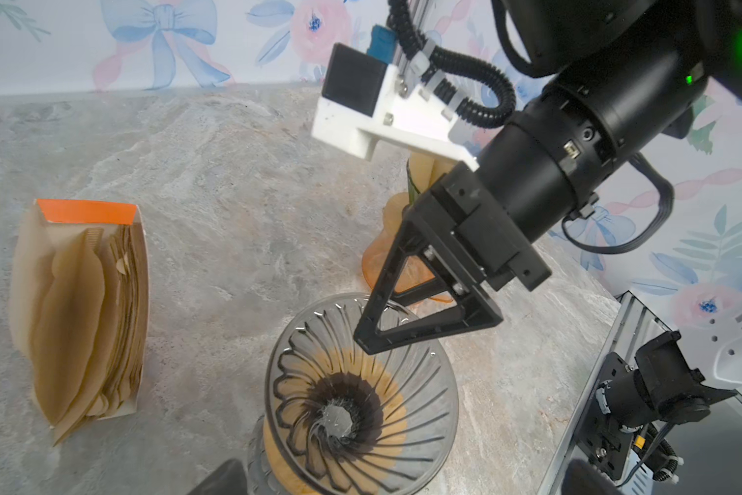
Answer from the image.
what sideways move puts the gripper in line with the coffee filters located at (73, 312)? Report lengths in millimetres. Answer in a sentence.
With respect to the gripper tips, the lateral displacement of the coffee filters located at (73, 312) is 238 millimetres to the left.
Along the approach vector, what's the offset from the TCP to the coffee filters located at (73, 312)? Report lengths in millimetres. Answer in a sentence.
Projected onto the approach axis, the distance from the fingertips to the coffee filters located at (73, 312) comes to 145 millimetres.
